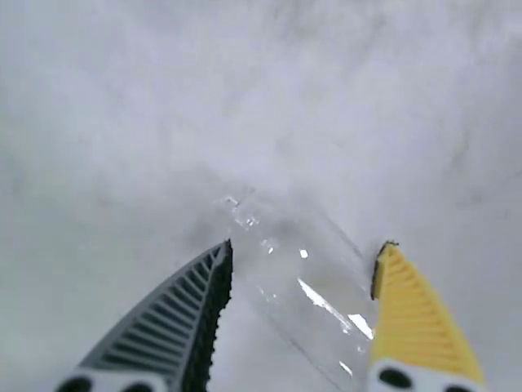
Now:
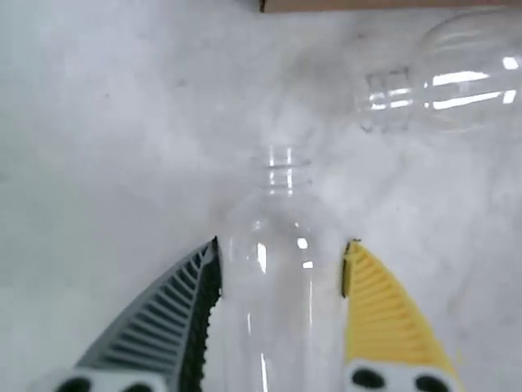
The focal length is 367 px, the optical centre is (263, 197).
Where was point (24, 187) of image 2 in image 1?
[20, 107]
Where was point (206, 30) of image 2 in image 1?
out of view
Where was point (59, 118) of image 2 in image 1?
[41, 34]
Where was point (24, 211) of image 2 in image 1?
[24, 131]
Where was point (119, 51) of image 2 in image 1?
out of view
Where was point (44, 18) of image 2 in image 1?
out of view
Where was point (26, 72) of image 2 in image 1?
out of view
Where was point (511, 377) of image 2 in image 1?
out of view
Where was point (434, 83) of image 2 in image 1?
out of view
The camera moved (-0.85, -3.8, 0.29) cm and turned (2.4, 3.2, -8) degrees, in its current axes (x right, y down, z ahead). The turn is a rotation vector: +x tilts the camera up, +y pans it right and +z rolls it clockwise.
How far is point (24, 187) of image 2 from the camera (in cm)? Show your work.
Same point in image 1: (20, 107)
Lens distortion: small
Without the rotation = (20, 107) rotated by (-2.4, -3.2, 8) degrees = (7, 85)
Parallax in y = 85 − 187 = -102 px
Pixels from centre = 85 − 197 = -112 px
Depth = (focal length × move down − pixels from centre × move ahead) / parallax = (367 × (-3.8) − (-112) × 0.29) / (-102) = (-1394.6 − (-32.48)) / (-102) = -1362.12 / (-102) = 13.4 cm
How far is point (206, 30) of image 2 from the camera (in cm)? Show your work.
Same point in image 1: out of view, so can't triangulate
Depth ≈ 13.0 cm
